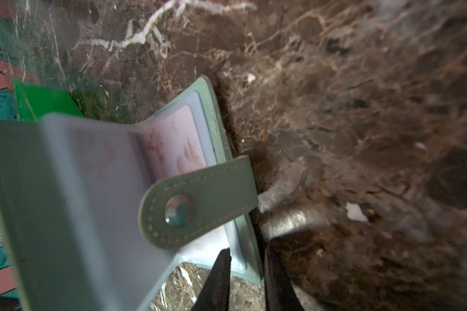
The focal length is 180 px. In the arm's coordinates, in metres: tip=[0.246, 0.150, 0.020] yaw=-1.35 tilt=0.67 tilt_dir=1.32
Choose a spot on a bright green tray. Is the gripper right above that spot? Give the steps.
Bright green tray: pixel (43, 100)
Spot straight below the gripper: (249, 252)
Error right in the image ≈ -0.244 m
Error up in the image ≈ 0.085 m
Image right, in the arm's axes = (cos(yaw), sin(yaw)) = (cos(-1.35), sin(-1.35)) = (0.219, -0.976)
Image up, in the arm's axes = (-sin(yaw), cos(yaw)) = (0.976, 0.219)
Move = error right · image right + error up · image up = -0.244 · (0.219, -0.976) + 0.085 · (0.976, 0.219) = (0.030, 0.257) m
Goal = tip + move = (0.246, 0.150) + (0.030, 0.257) = (0.276, 0.407) m
Length of the move = √(0.030² + 0.257²) = 0.259 m
Lined up (within 0.02 m)? 0.259 ≥ 0.02, so no
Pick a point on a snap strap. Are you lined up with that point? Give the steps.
Snap strap: pixel (198, 202)
Spot straight below the gripper: (249, 252)
Error right in the image ≈ -0.004 m
Error up in the image ≈ 0.037 m
Image right, in the arm's axes = (cos(yaw), sin(yaw)) = (cos(-1.35), sin(-1.35)) = (0.219, -0.976)
Image up, in the arm's axes = (-sin(yaw), cos(yaw)) = (0.976, 0.219)
Move = error right · image right + error up · image up = -0.004 · (0.219, -0.976) + 0.037 · (0.976, 0.219) = (0.035, 0.012) m
Goal = tip + move = (0.246, 0.150) + (0.035, 0.012) = (0.281, 0.162) m
Length of the move = √(0.035² + 0.012²) = 0.037 m
Lined up (within 0.02 m)? 0.037 ≥ 0.02, so no
